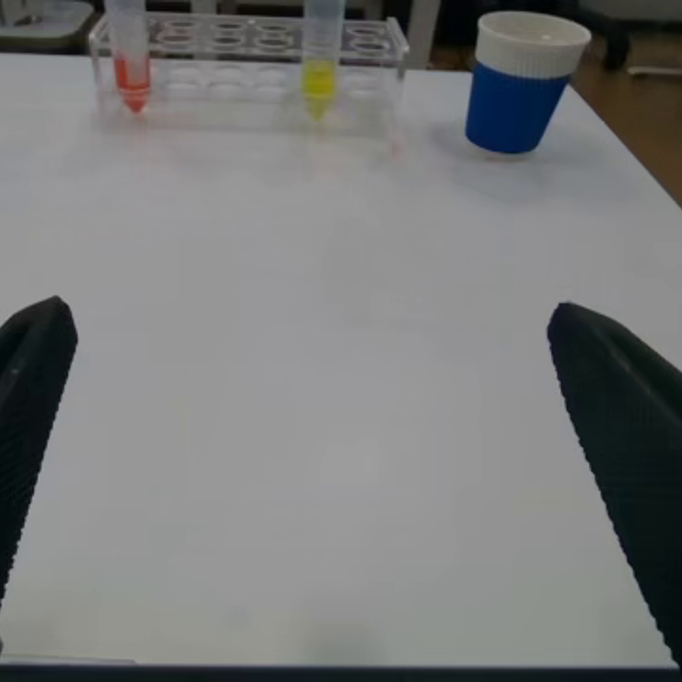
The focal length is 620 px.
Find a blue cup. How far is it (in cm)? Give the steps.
Pixel: (529, 44)
Edge pixels: (474, 77), (564, 89)
Apparent size = √((564 - 474)² + (89 - 77)²) = 91 px
Actual size ≈ 6.4 cm
Distance = focal length · actual size / apparent size = 620 · 6.4 / 91 = 43.6 cm
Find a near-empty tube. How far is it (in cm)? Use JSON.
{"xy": [133, 74], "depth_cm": 48.3}
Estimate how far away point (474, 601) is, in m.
0.23
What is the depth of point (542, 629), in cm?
22.5
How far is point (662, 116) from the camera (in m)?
2.38
